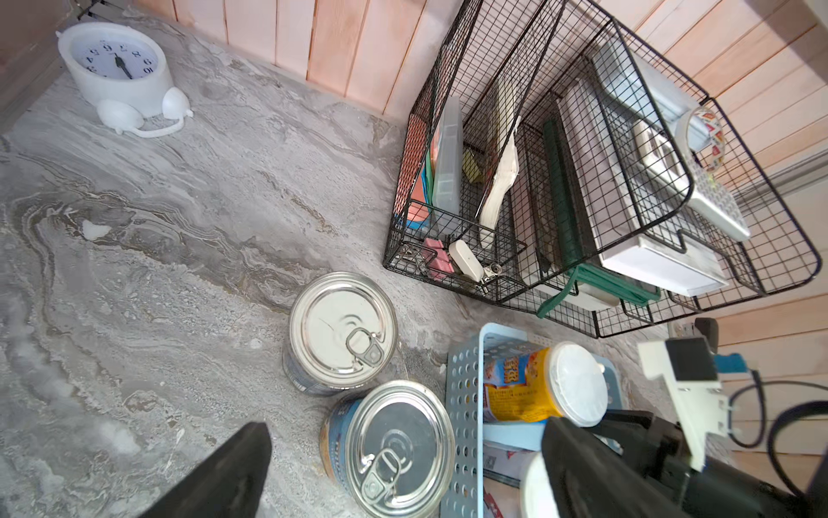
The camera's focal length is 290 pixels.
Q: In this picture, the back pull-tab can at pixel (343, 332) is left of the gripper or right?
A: Left
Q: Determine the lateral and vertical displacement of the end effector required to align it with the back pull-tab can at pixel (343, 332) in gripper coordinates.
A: 4.9 centimetres to the left; 5.8 centimetres down
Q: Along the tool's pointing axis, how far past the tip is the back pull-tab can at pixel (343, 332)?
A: Approx. 11.7 centimetres
